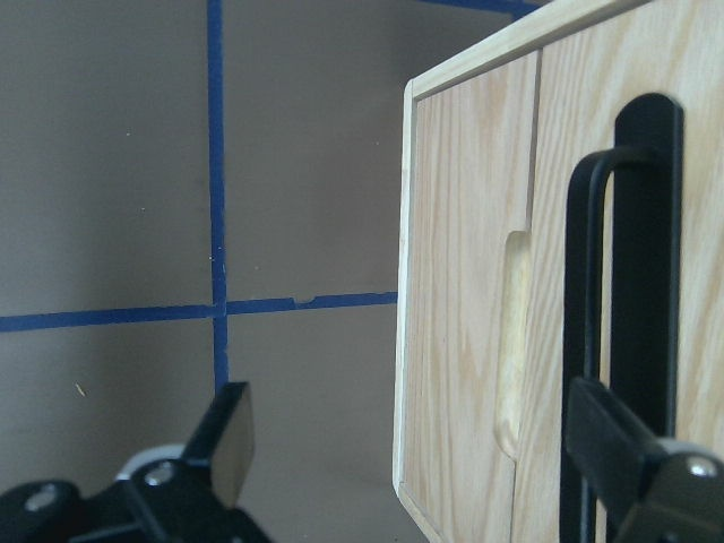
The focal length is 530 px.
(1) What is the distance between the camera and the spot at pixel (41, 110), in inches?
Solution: 13 inches
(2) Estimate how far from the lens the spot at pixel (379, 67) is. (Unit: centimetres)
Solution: 40 centimetres
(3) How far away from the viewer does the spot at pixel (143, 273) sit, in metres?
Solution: 0.36 metres
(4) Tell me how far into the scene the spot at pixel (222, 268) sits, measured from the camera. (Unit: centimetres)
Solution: 38 centimetres
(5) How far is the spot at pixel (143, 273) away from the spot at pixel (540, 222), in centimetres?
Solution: 26 centimetres
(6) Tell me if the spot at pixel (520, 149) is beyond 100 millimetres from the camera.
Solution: yes
